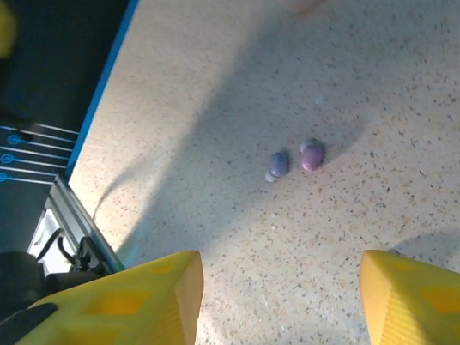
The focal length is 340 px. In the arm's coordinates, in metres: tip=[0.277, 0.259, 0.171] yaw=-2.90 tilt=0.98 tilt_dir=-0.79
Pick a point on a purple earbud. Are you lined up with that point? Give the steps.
Purple earbud: pixel (279, 164)
Where the gripper would land if lowered straight down: (435, 261)
Gap right in the picture ~ -0.114 m
Gap up in the picture ~ 0.082 m
Picture right, in the arm's axes = (cos(yaw), sin(yaw)) = (cos(-2.90), sin(-2.90)) = (-0.971, -0.239)
Picture up, in the arm's axes = (-sin(yaw), cos(yaw)) = (0.239, -0.971)
Move = gap right * picture right + gap up * picture up = -0.114 * (-0.971, -0.239) + 0.082 * (0.239, -0.971) = (0.130, -0.052) m
New position = tip + move = (0.277, 0.259) + (0.130, -0.052) = (0.407, 0.207) m
Distance to move = sqrt(0.130**2 + (-0.052)**2) = 0.140 m
Lined up (within 0.02 m)? 0.140 >= 0.02, so no
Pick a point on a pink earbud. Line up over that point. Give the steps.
Pink earbud: pixel (311, 156)
Where the gripper would land if lowered straight down: (435, 261)
Gap right in the picture ~ -0.080 m
Gap up in the picture ~ 0.081 m
Picture right, in the arm's axes = (cos(yaw), sin(yaw)) = (cos(-2.90), sin(-2.90)) = (-0.971, -0.239)
Picture up, in the arm's axes = (-sin(yaw), cos(yaw)) = (0.239, -0.971)
Move = gap right * picture right + gap up * picture up = -0.080 * (-0.971, -0.239) + 0.081 * (0.239, -0.971) = (0.097, -0.060) m
New position = tip + move = (0.277, 0.259) + (0.097, -0.060) = (0.374, 0.199) m
Distance to move = sqrt(0.097**2 + (-0.060)**2) = 0.114 m
Lined up before the move (within 0.02 m)? 0.114 >= 0.02, so no
